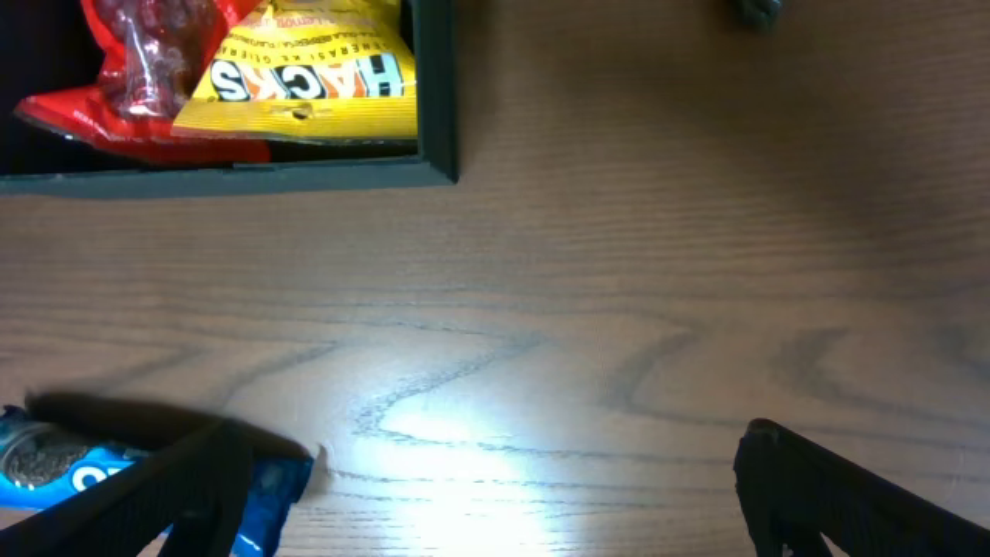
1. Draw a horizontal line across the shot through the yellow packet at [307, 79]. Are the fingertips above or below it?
below
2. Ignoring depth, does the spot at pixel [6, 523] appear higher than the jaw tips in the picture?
no
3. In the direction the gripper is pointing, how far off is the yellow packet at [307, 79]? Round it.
16 cm
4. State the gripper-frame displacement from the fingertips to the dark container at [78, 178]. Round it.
left 17 cm; up 2 cm; forward 12 cm
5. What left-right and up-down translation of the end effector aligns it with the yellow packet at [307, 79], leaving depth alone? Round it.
left 8 cm; up 6 cm
